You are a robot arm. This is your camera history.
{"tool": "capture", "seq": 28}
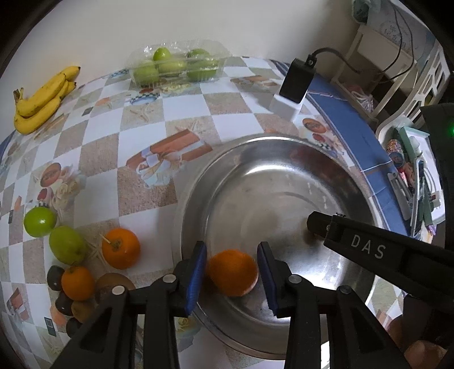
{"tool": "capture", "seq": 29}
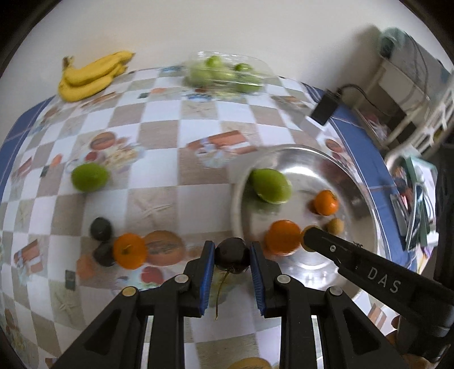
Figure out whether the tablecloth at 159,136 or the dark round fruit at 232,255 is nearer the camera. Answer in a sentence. The dark round fruit is in front.
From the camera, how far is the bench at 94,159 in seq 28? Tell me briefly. About 17.4 cm.
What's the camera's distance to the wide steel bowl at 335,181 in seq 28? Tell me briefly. Estimated at 20.0 cm.
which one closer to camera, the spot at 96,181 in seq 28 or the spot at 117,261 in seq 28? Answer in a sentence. That's the spot at 117,261 in seq 28.
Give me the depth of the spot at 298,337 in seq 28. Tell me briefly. 4.2 cm from the camera.
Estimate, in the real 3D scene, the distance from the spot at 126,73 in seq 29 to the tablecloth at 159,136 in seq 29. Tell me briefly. approx 31.8 cm
